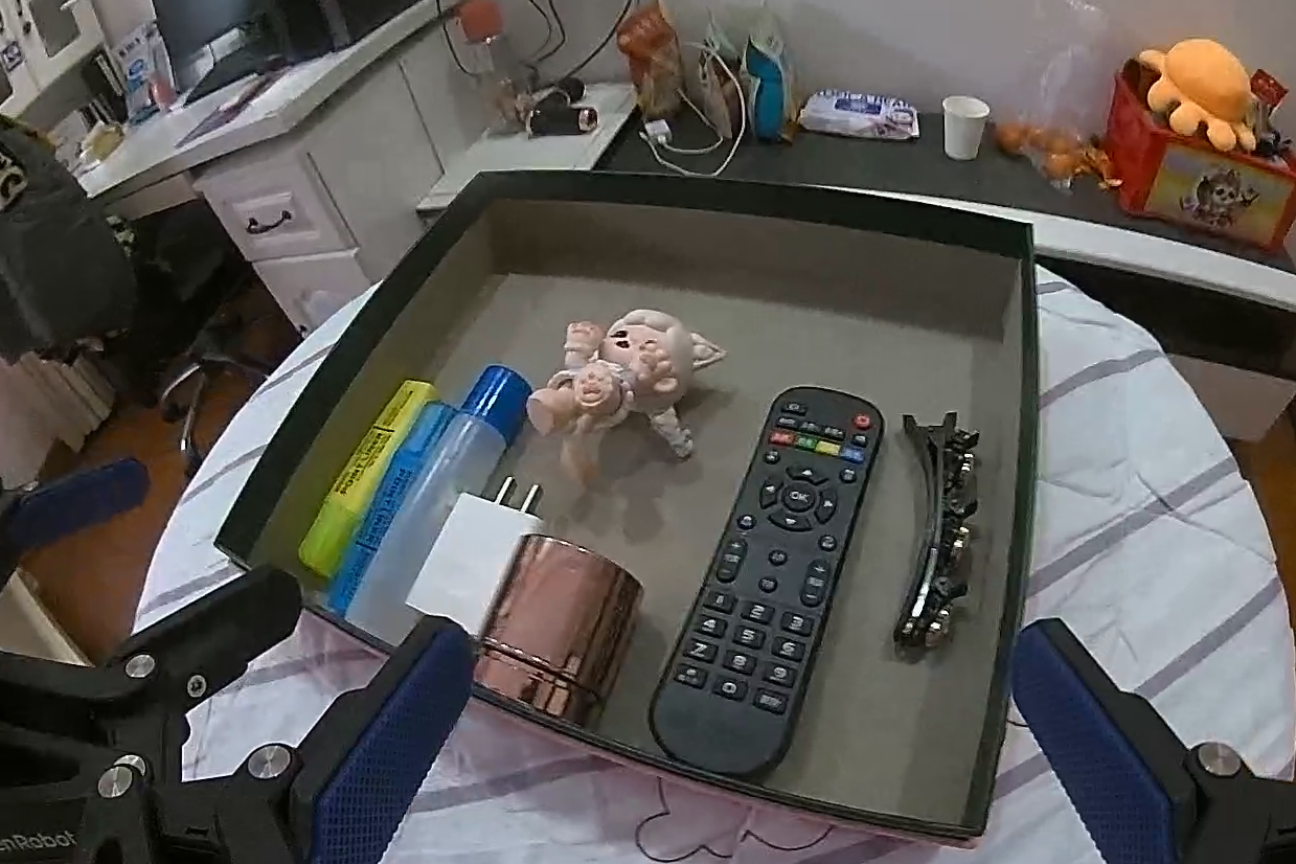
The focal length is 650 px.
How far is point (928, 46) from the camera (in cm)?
89.0
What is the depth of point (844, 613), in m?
0.217
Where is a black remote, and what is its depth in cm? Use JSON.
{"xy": [740, 667], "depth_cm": 19.0}
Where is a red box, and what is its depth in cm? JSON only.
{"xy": [1240, 196], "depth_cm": 71.9}
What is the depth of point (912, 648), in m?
0.207
